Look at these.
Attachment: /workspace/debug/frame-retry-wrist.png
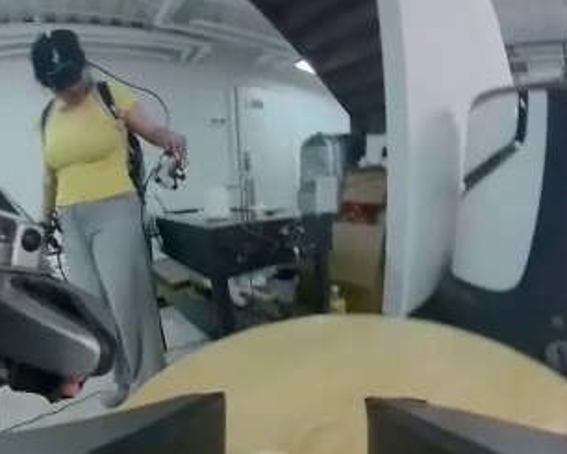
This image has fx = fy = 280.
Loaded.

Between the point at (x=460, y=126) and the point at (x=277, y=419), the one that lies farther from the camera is the point at (x=460, y=126).
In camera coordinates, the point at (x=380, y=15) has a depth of ninety-two centimetres.
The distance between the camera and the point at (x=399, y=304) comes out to ninety-nine centimetres.
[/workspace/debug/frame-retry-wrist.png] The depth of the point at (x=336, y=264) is one hundred fifteen centimetres.
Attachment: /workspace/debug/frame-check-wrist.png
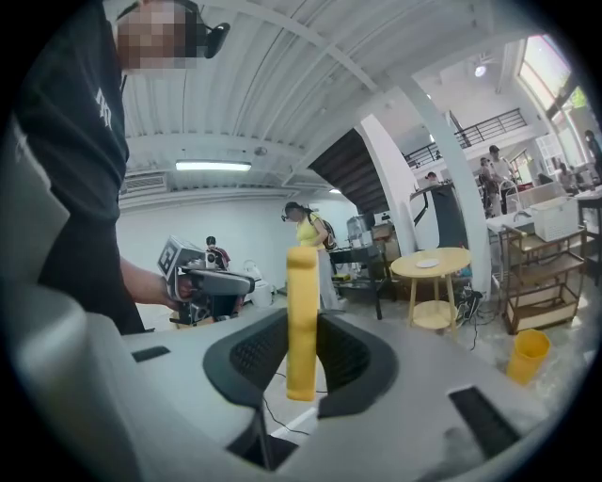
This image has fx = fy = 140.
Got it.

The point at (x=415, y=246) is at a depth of one hundred eighty centimetres.
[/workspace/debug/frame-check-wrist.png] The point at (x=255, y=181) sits three hundred thirty-three centimetres from the camera.
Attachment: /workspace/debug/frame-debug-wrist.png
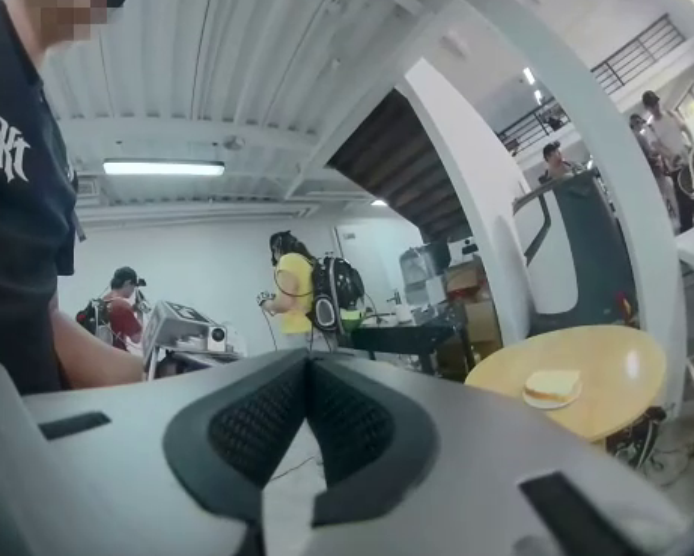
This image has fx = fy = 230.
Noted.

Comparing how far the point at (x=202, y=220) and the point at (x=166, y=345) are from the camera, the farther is the point at (x=202, y=220).
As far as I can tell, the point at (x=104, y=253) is two hundred centimetres from the camera.
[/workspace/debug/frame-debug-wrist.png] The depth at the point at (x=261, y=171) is two hundred fifty-six centimetres.
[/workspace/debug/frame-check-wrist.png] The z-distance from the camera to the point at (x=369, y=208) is three hundred sixty-eight centimetres.
